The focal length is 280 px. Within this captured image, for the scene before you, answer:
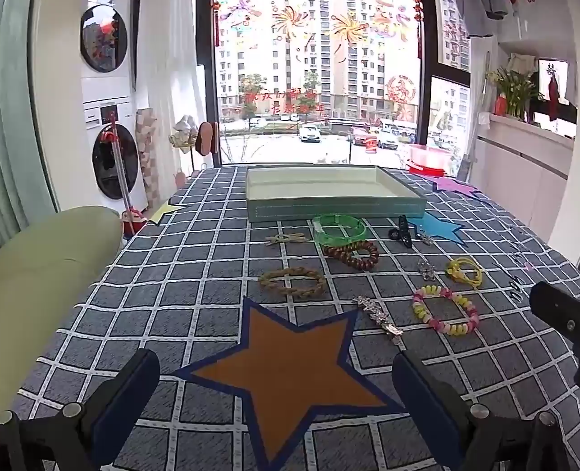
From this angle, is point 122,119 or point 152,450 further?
point 122,119

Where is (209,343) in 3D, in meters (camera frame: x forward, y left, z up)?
(0.199, 0.063, -0.084)

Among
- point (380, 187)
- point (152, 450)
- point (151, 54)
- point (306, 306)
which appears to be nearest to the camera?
point (152, 450)

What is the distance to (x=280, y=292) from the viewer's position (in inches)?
10.11

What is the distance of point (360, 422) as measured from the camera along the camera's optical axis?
0.463 ft

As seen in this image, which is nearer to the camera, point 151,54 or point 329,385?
point 329,385

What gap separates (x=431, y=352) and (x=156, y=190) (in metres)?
2.166

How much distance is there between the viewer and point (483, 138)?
5.839 feet

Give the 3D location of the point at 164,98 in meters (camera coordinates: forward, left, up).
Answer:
(1.793, 0.930, 1.081)

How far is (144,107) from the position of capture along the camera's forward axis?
69.97 inches

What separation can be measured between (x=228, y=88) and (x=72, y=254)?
195.7cm

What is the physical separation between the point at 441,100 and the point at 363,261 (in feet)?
7.834

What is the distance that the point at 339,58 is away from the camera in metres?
1.877

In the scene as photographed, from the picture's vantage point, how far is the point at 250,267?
0.293 meters

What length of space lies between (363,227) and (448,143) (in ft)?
7.681

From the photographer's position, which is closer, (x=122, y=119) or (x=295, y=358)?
(x=295, y=358)

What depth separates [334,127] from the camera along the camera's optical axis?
2160 millimetres

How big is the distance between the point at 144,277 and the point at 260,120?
2.119m

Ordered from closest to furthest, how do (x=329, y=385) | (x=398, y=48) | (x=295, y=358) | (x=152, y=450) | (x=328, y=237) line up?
(x=152, y=450)
(x=329, y=385)
(x=295, y=358)
(x=328, y=237)
(x=398, y=48)

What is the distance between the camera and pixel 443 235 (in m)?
0.377

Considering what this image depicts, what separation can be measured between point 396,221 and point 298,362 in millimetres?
299

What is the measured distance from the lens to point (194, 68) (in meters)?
1.783

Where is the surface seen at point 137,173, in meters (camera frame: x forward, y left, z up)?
(1.734, 1.066, 0.471)
